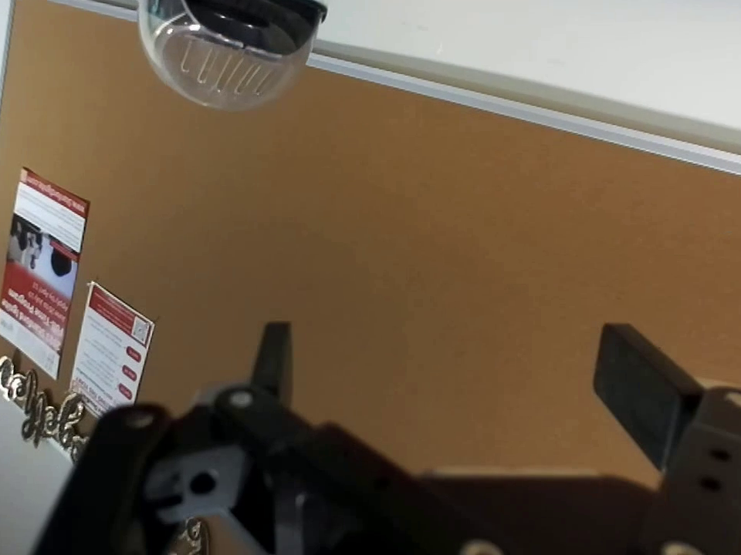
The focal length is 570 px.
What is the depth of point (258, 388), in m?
0.12
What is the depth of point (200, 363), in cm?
105.4
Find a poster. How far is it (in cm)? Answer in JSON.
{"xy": [51, 210], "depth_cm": 127.3}
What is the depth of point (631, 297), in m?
0.67
